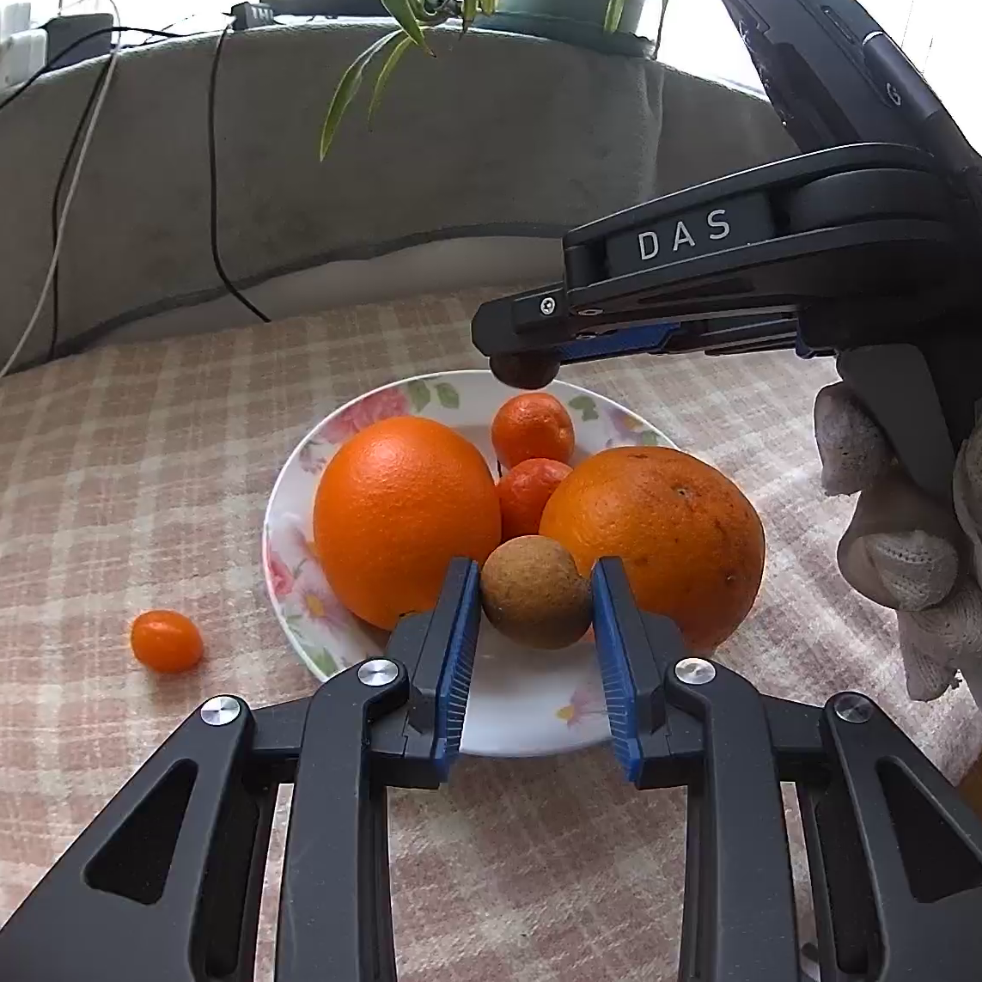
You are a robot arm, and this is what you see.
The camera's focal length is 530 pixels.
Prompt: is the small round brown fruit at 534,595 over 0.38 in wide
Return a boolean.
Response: true

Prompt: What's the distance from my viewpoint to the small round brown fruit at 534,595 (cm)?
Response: roughly 11.2 cm

